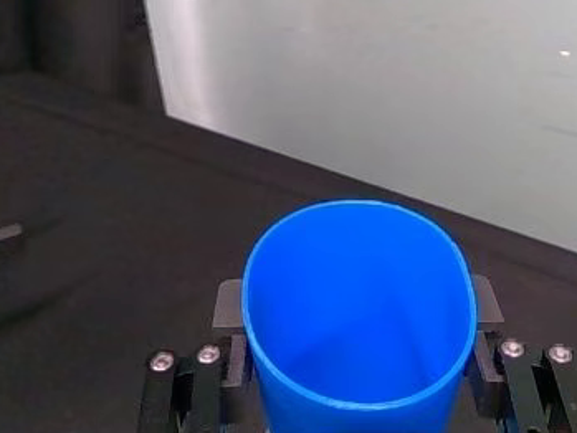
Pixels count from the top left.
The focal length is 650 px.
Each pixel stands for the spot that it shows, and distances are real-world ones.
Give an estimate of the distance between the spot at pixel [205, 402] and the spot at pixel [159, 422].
1.1 cm

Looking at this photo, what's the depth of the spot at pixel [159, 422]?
15.1 cm

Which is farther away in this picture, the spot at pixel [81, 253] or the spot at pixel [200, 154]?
the spot at pixel [200, 154]

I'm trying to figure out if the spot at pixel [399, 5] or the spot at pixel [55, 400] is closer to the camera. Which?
the spot at pixel [55, 400]

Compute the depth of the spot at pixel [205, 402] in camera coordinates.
15.4 cm

